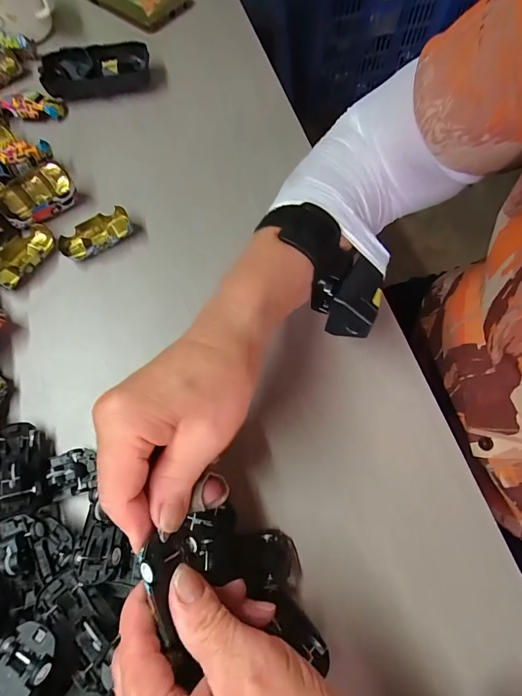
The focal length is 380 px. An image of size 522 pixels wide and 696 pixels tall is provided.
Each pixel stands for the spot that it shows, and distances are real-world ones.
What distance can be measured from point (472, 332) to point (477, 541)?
15.9 centimetres

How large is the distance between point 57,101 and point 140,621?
460 mm

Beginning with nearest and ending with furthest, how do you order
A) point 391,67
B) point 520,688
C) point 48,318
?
point 520,688, point 48,318, point 391,67

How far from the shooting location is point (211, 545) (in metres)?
0.236

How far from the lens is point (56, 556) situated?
23.5 centimetres

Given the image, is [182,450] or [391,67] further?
[391,67]

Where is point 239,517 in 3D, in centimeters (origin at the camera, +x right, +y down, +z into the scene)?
(-1.5, 11.4, 25.3)

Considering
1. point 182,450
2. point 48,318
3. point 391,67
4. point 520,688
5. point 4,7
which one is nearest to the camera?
point 182,450

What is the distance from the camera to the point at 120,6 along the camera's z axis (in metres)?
0.431

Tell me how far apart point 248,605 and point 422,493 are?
141 mm

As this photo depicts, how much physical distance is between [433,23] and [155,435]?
203.0 centimetres

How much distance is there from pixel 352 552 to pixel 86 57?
518 millimetres

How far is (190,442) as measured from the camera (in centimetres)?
18.4

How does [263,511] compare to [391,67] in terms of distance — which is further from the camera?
[391,67]

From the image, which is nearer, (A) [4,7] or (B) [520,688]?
(B) [520,688]

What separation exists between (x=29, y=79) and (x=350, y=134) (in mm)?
385

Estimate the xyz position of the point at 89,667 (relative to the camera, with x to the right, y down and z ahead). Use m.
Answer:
(-0.092, 0.172, 0.203)

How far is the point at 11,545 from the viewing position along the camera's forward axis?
226 mm

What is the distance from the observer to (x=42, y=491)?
0.248 m

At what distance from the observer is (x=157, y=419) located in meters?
0.174

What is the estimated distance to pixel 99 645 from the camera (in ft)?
0.673

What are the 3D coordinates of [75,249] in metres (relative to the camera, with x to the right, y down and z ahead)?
(-0.163, -0.087, 0.330)

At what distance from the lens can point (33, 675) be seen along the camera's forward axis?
0.186m
